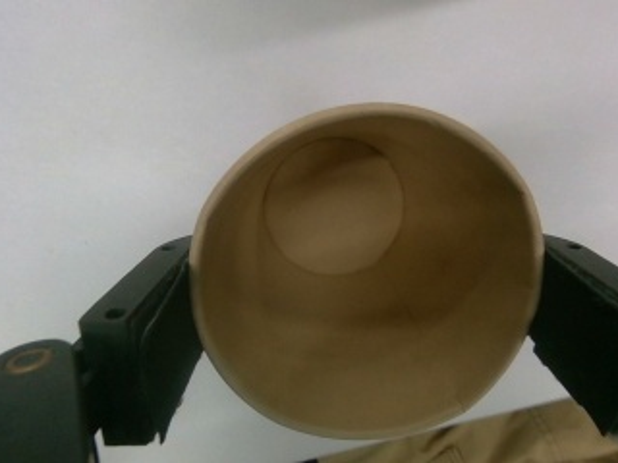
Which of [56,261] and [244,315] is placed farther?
[56,261]

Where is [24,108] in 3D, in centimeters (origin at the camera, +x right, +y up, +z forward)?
(-11.3, 4.9, 16.9)

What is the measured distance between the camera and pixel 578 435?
0.299m

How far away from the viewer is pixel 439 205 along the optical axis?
0.123 m

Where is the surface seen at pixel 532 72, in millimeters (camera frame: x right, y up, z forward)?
(98, 70, 179)

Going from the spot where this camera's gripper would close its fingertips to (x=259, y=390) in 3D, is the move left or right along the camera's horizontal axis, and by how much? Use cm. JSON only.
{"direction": "left", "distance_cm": 2.4}

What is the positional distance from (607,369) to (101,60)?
0.187 m

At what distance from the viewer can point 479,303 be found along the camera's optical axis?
97 mm

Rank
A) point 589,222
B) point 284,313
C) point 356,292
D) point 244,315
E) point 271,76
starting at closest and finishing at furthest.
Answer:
1. point 244,315
2. point 284,313
3. point 356,292
4. point 271,76
5. point 589,222

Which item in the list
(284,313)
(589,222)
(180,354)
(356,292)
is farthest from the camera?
(589,222)

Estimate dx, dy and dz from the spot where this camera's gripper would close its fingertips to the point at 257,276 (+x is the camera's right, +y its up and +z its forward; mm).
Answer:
(-29, -6, 14)

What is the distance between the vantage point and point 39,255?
186 mm

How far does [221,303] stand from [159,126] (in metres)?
0.111

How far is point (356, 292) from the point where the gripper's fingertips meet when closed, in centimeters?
3.9

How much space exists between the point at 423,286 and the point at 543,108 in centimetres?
11.6

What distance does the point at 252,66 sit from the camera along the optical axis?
17.1 centimetres

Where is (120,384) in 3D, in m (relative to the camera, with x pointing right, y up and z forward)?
(-0.029, -0.023, 0.065)

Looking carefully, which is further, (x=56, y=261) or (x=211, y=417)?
(x=211, y=417)

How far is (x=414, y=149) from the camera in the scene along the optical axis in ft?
0.352

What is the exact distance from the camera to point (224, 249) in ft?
0.319

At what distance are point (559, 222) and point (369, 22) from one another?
131 mm

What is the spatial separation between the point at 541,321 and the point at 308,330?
0.059 meters

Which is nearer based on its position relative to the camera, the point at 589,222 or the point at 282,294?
the point at 282,294

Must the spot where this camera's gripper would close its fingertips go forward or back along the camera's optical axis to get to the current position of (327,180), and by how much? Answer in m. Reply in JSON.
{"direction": "forward", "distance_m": 0.045}

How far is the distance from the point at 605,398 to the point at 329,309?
8.0 cm

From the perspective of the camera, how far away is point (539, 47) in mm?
176

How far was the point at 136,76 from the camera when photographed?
0.169 metres
